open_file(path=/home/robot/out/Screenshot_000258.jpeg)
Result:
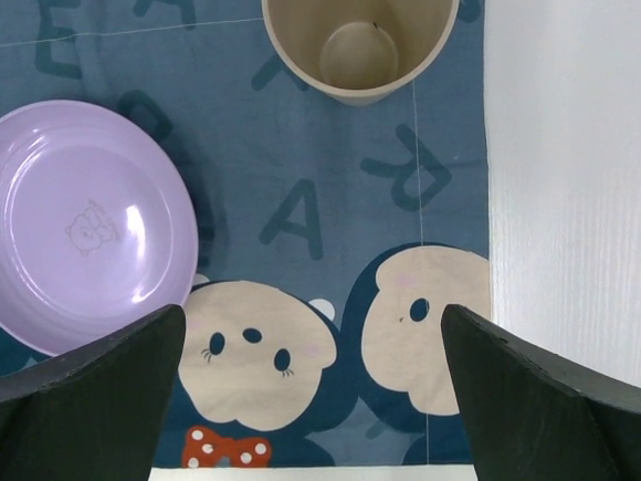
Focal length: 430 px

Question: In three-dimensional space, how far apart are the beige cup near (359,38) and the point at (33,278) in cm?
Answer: It's about 32.4 centimeters.

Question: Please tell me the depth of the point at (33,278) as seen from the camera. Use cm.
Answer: That's 35.9 centimeters.

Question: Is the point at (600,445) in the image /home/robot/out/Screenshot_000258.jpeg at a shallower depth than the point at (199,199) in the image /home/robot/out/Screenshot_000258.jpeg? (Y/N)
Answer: Y

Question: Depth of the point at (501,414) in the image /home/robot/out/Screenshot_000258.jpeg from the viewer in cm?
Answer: It's 10.2 centimeters away.

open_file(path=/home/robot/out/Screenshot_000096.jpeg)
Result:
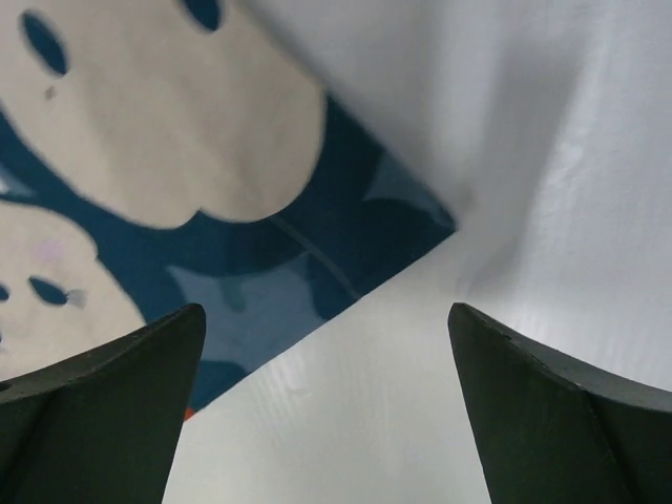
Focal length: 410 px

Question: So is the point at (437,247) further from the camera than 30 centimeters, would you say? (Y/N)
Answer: N

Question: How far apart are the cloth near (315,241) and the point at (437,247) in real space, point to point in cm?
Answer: They're about 4.3 centimeters apart.

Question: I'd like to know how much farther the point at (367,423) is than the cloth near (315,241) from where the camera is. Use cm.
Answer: The gap is 5.7 centimeters.

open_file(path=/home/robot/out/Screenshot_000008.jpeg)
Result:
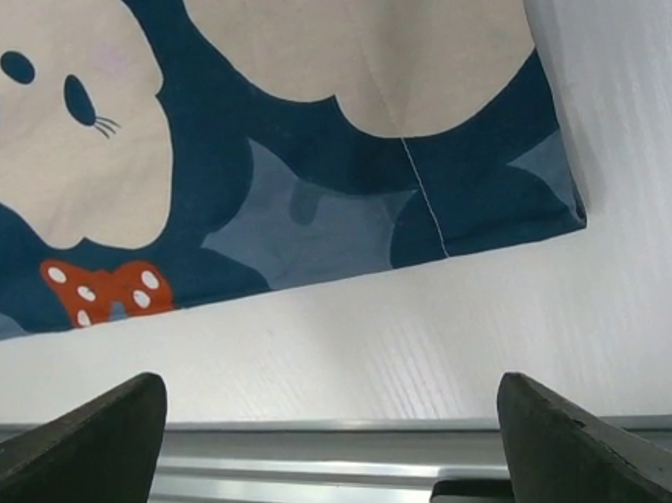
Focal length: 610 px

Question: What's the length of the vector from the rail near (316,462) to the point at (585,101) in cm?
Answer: I get 23.4 centimeters.

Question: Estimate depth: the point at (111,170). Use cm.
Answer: Looks like 25.5 centimeters.

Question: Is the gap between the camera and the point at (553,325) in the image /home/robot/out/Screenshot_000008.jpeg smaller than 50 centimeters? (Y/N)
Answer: Y

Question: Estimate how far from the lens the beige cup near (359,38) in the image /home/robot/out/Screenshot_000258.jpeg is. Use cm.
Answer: Looks like 31.3 centimeters.

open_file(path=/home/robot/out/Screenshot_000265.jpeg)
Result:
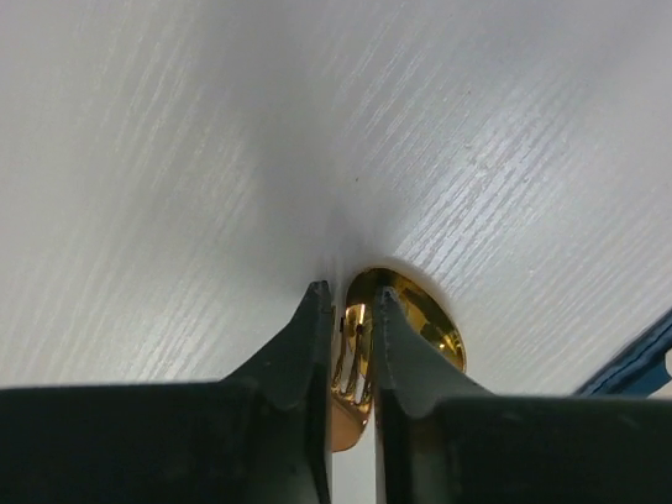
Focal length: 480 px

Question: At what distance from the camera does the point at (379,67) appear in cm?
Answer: It's about 11.4 centimeters away.

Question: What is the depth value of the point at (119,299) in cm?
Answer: I'd estimate 15.0 centimeters.

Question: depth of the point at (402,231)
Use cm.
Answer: I'd say 13.7 centimeters.

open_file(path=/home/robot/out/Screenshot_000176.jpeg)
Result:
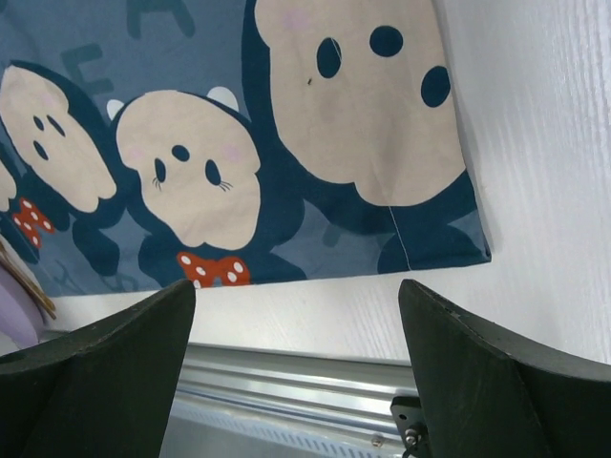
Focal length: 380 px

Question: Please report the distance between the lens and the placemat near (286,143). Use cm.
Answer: Approximately 23.1 centimeters.

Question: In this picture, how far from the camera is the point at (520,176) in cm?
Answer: Approximately 18.4 centimeters.

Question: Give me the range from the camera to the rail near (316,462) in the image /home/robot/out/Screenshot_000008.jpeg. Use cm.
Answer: That's 32.6 centimeters.

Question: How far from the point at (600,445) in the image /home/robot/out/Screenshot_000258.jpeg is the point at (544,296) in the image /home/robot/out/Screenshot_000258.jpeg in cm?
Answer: roughly 29.2 centimeters

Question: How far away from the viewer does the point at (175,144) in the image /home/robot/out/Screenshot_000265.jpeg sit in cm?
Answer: I'd say 12.4 centimeters.

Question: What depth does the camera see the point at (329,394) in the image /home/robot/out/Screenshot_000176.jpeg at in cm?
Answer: That's 35.7 centimeters.

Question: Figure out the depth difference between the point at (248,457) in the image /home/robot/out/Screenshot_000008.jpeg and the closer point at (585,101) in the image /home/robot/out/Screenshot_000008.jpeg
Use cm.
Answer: 17.5 centimeters.

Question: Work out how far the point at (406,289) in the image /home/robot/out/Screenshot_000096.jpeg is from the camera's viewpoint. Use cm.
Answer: The depth is 15.5 centimeters.

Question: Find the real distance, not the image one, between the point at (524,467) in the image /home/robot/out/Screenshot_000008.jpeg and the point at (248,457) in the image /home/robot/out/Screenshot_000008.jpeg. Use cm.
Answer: Straight line: 25.4 centimeters.

